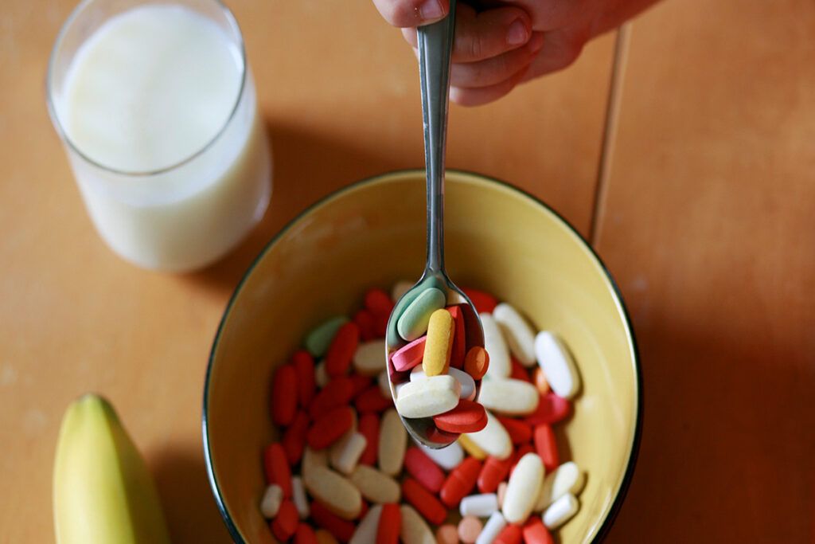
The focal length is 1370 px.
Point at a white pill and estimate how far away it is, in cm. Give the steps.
Position in the image: (523, 488)
Opposite edges: (511, 522), (535, 453)
Size in the image = sqrt((535 - 511)^2 + (522 - 453)^2) = 73 px
Actual size ≈ 2.0 cm
Depth = focal length * actual size / size in the image = 1370 * 2.0 / 73 = 37.5 cm
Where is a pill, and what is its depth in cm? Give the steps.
Position in the image: (556, 365)
Opposite edges: (541, 331), (572, 396)
Size in the image = sqrt((572 - 541)^2 + (396 - 331)^2) = 72 px
Actual size ≈ 2.0 cm
Depth = focal length * actual size / size in the image = 1370 * 2.0 / 72 = 38.1 cm
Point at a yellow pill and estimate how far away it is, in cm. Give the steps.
Position in the image: (438, 343)
Opposite edges: (433, 375), (443, 308)
Size in the image = sqrt((443 - 433)^2 + (375 - 308)^2) = 68 px
Actual size ≈ 1.7 cm
Depth = focal length * actual size / size in the image = 1370 * 1.7 / 68 = 34.2 cm
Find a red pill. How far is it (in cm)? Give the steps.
Position in the image: (284, 396)
Opposite edges: (282, 424), (286, 365)
Size in the image = sqrt((286 - 282)^2 + (424 - 365)^2) = 59 px
Actual size ≈ 1.7 cm
Depth = focal length * actual size / size in the image = 1370 * 1.7 / 59 = 39.5 cm
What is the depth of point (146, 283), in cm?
41.4
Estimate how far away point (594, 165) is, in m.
0.418
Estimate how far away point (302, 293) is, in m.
0.385
